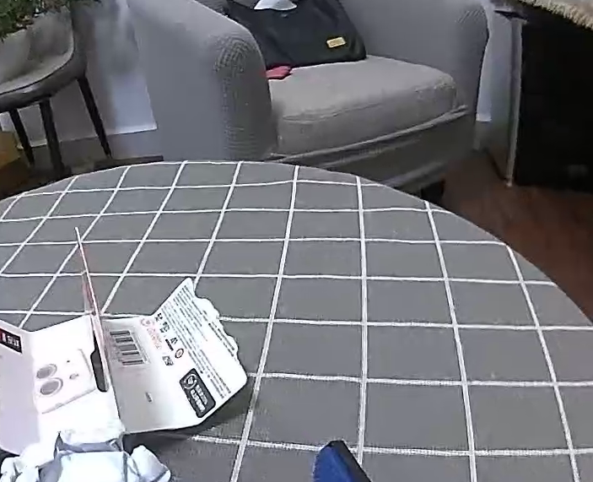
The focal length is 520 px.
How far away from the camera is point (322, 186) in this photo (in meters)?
0.33

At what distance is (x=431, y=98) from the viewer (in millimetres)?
1080

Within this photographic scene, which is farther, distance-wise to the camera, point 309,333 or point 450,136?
point 450,136

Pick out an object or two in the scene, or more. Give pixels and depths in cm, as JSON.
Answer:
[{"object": "opened card packaging", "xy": [115, 366], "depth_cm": 18.8}, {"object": "grey armchair", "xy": [362, 99], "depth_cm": 99.3}]

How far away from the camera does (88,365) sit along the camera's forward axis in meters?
0.19

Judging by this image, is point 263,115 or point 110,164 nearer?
point 263,115

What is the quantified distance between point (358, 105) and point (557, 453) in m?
0.89

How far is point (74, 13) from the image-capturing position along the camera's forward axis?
4.485 feet

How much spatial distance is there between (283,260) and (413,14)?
42.52 inches

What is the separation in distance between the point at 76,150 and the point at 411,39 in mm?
1214

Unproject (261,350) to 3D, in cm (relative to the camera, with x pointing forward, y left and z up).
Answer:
(21.0, 1.4, -4.5)

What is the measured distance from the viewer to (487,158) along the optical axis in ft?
5.26

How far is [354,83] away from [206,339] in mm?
952

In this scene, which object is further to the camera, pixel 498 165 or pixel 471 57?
pixel 498 165

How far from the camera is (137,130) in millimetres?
1704

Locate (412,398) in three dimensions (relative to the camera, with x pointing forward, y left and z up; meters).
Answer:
(0.186, -0.046, -0.056)

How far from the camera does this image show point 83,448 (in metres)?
0.12

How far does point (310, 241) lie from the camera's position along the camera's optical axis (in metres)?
0.28
